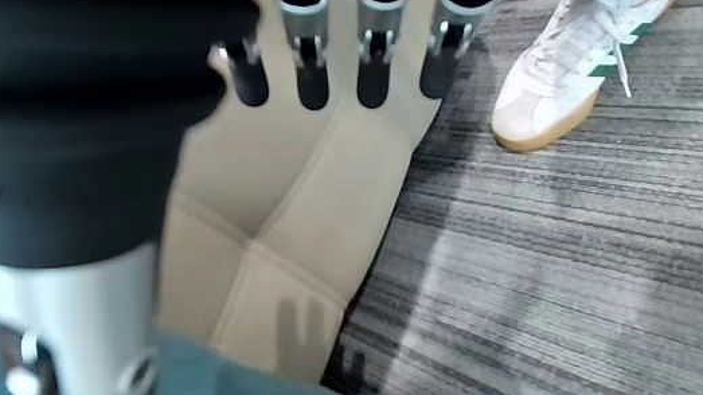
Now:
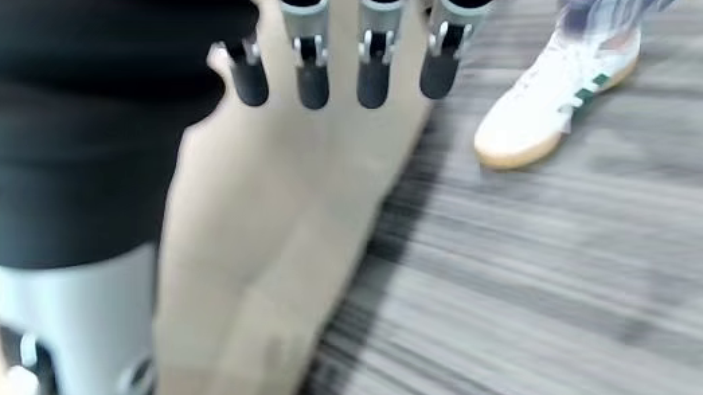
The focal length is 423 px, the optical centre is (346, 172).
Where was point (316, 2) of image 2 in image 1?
on the gripper
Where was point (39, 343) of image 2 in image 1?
on the gripper
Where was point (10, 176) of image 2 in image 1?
on the gripper
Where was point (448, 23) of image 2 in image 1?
on the gripper
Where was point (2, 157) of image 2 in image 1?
on the gripper
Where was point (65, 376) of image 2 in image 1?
on the gripper
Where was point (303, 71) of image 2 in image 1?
on the gripper
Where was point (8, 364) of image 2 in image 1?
on the gripper
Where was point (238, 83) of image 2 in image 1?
on the gripper
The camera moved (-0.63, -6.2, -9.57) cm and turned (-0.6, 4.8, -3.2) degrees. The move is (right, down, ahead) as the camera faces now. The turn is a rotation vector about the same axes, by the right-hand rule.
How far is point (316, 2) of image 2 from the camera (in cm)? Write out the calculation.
Same point in image 1: it moves with the camera, so can't triangulate
Depth ~ 13.8 cm
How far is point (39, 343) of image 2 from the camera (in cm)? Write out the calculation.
Same point in image 1: it moves with the camera, so can't triangulate
Depth ~ 6.6 cm
